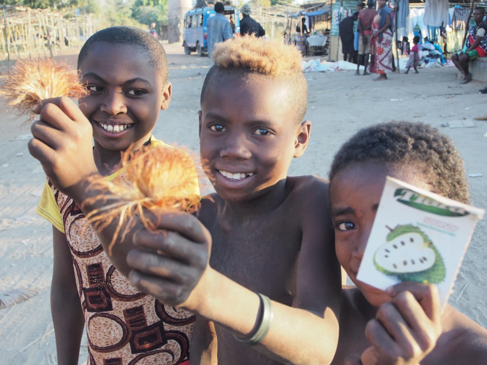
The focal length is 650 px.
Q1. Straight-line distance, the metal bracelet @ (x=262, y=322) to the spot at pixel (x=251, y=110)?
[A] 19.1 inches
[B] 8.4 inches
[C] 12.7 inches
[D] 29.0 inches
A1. C

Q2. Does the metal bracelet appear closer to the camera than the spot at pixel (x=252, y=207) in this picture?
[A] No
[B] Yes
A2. B

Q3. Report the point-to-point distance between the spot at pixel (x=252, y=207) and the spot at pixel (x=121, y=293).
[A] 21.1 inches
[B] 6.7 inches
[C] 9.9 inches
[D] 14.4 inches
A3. C

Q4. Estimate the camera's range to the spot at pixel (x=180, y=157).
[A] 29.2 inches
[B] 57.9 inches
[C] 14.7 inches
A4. A

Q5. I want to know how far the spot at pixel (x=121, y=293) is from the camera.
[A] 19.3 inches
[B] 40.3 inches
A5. B

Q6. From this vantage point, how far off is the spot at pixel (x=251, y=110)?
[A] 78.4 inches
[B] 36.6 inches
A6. B

